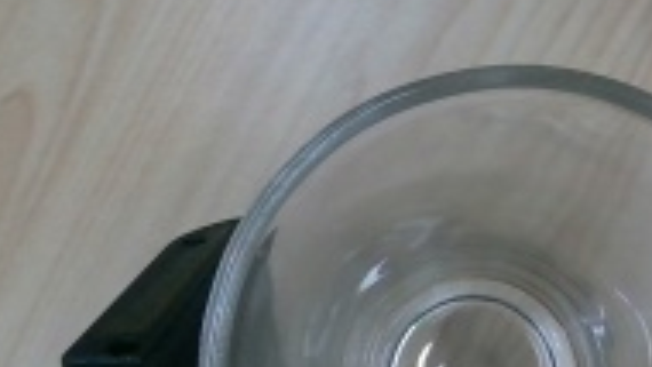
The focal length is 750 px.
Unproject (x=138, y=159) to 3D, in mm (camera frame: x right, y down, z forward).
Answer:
(-54, -7, 233)

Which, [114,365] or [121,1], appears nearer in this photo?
[114,365]

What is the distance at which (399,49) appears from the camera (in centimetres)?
22.7

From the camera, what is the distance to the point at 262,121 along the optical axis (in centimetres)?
22.9

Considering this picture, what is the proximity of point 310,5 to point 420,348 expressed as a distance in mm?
116

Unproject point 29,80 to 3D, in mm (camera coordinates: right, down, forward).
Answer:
(-90, -31, 247)

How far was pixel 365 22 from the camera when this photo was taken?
23.1cm

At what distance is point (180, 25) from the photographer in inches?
9.54

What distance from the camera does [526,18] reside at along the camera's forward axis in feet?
0.728

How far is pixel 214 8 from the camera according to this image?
0.242 meters

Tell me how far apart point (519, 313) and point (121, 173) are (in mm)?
127

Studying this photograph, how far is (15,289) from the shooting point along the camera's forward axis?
229 millimetres

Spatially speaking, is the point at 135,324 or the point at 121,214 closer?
the point at 135,324

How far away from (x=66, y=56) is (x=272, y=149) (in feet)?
0.239

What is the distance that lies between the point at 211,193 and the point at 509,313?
0.323 feet

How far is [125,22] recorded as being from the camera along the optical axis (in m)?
0.246

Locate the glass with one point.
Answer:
[523,365]

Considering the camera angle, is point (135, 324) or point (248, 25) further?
point (248, 25)
